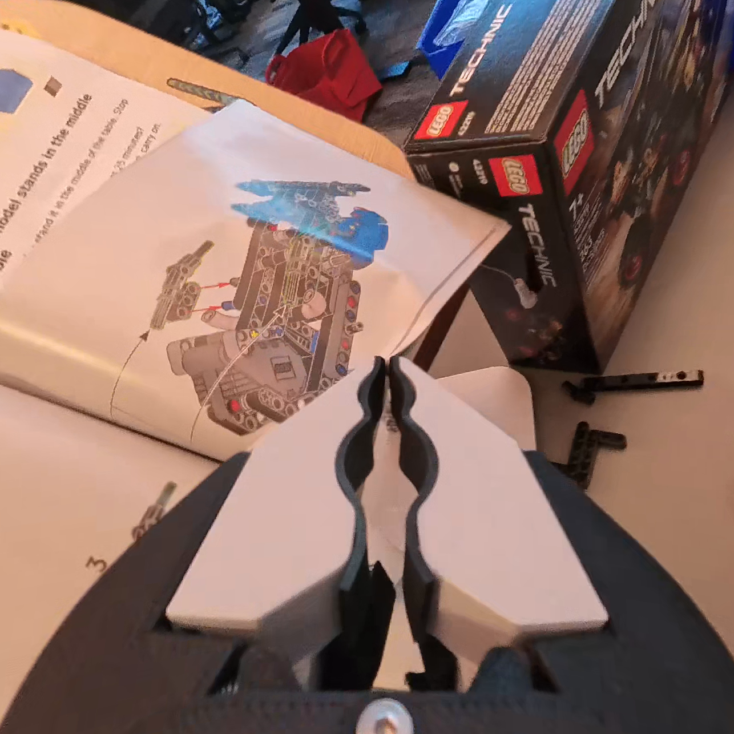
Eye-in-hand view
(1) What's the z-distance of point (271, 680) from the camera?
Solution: 5.3 cm, roughly.
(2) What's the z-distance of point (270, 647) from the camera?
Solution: 6.0 cm, roughly.
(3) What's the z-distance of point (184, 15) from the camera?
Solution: 317.8 cm, roughly.
